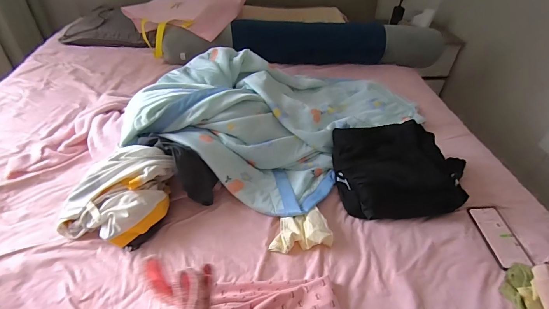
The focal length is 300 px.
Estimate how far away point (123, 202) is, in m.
0.62
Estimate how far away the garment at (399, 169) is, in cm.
79.3
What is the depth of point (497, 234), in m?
0.72
